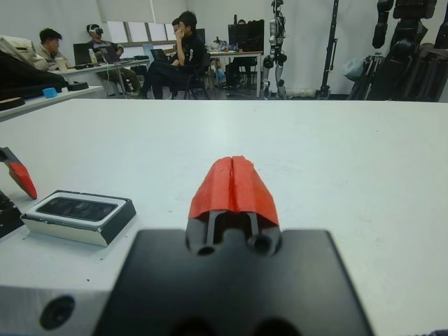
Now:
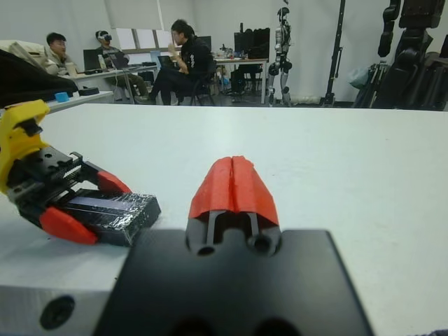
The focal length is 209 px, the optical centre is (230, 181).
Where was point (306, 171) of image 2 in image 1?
[299, 165]
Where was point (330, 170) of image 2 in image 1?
[324, 164]
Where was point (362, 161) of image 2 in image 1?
[356, 154]
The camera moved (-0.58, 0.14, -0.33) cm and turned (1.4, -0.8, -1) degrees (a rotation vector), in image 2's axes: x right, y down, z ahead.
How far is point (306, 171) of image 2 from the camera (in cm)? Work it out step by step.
Same point in image 1: (299, 165)
Lens distortion: small
Corrected for the turn = (299, 165) rotated by (-1.4, 0.8, 1) degrees = (302, 171)
Parallax in x = 302 - 306 = -4 px, too small to triangulate
Estimated depth ≈ 29.5 cm
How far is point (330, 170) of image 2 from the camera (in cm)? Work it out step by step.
Same point in image 1: (324, 164)
Lens distortion: small
Corrected for the turn = (324, 164) rotated by (-1.4, 0.8, 1) degrees = (328, 171)
Parallax in x = 328 - 330 = -2 px, too small to triangulate
Estimated depth ≈ 29.1 cm
